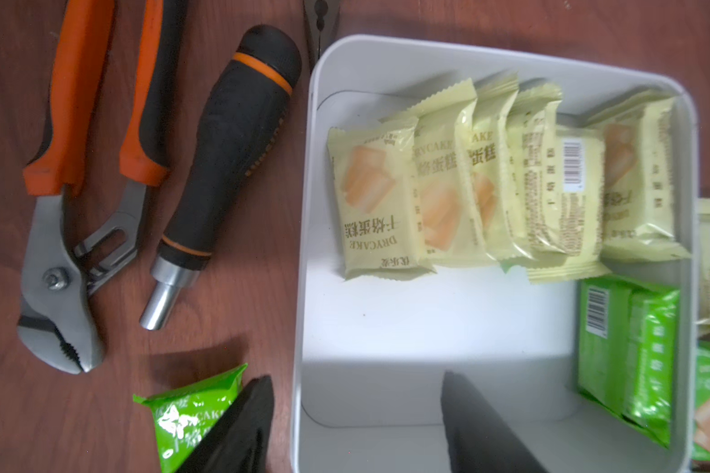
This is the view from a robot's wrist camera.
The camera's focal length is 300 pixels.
Which way must the camera pan, left or right, for the green packet at pixel <187, 410> to arrive at the middle of the frame? left
Would cropping away the right half of the photo leave the green packet at pixel <187, 410> in it? yes
If pixels are streamed from the bottom row upward, does the pale packet at pixel <371, 156> arrive before the green packet at pixel <187, 410>? no
